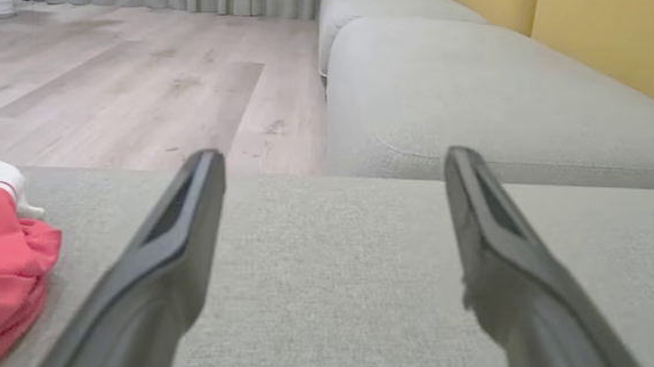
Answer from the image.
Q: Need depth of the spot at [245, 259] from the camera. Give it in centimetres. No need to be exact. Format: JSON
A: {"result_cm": 37}
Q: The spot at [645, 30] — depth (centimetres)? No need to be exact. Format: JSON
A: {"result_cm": 109}
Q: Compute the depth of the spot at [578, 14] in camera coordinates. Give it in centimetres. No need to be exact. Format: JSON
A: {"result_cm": 138}
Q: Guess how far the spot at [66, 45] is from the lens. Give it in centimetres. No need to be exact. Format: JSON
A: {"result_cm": 250}
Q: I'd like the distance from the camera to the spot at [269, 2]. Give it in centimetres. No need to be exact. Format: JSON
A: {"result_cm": 365}
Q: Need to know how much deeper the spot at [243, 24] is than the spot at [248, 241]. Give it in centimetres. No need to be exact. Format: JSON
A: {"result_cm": 296}
